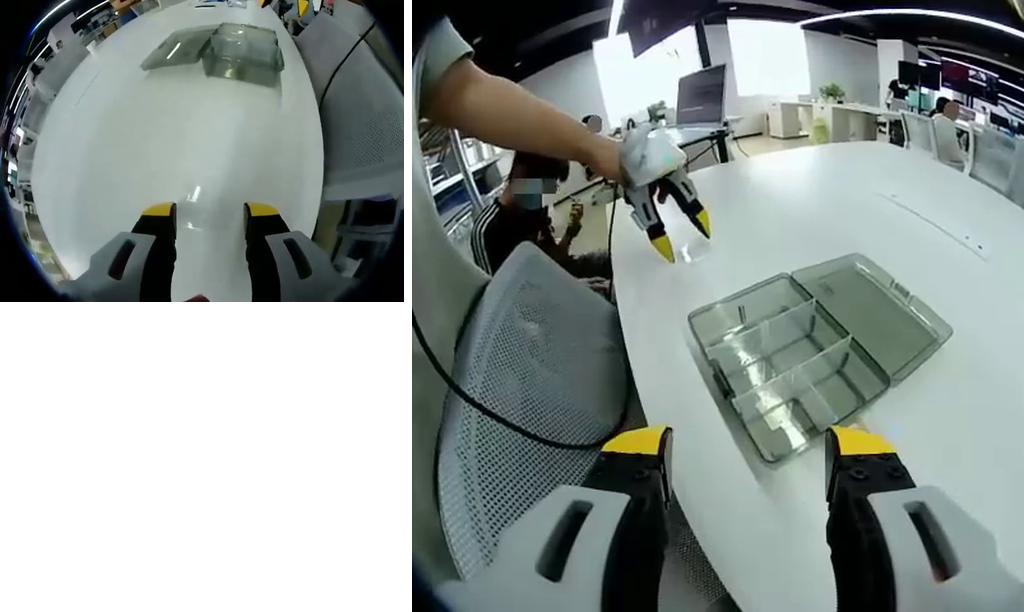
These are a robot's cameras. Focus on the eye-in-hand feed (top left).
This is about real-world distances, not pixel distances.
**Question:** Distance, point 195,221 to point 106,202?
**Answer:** 5.3 in

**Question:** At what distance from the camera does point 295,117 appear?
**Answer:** 6.2 in

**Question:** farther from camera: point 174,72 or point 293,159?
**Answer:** Point 174,72

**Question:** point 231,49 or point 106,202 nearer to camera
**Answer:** Point 106,202

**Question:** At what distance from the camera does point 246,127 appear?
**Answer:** 6.2 in

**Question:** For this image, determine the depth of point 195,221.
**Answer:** 5.0 in

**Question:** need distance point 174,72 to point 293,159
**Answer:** 9.1 in

